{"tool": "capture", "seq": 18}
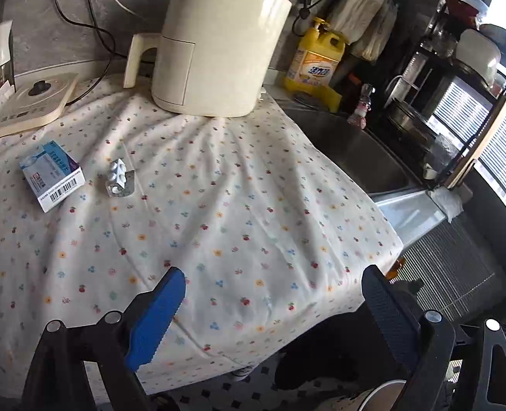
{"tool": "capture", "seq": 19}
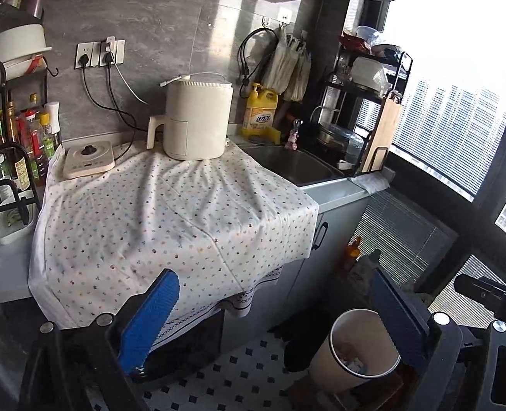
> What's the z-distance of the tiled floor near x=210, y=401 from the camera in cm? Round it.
about 84 cm
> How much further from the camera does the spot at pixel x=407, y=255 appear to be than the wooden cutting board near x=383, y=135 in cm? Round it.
about 16 cm
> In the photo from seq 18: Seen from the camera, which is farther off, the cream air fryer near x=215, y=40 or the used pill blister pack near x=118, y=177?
the cream air fryer
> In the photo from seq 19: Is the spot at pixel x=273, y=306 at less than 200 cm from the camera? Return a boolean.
true
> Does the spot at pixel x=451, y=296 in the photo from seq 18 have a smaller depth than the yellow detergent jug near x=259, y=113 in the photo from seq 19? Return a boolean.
true
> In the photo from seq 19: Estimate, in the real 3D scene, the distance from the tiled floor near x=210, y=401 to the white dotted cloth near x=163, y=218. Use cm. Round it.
about 96 cm
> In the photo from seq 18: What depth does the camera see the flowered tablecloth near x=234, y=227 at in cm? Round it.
about 26 cm
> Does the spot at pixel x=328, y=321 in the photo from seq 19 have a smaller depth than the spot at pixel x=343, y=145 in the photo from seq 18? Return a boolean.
false
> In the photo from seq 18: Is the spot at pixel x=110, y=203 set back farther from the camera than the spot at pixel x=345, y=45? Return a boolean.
false
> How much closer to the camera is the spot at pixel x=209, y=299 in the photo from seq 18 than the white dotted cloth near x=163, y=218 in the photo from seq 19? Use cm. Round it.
30 cm
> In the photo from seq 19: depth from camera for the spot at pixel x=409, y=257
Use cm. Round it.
about 92 cm
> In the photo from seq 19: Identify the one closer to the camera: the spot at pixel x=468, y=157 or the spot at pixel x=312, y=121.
the spot at pixel x=468, y=157
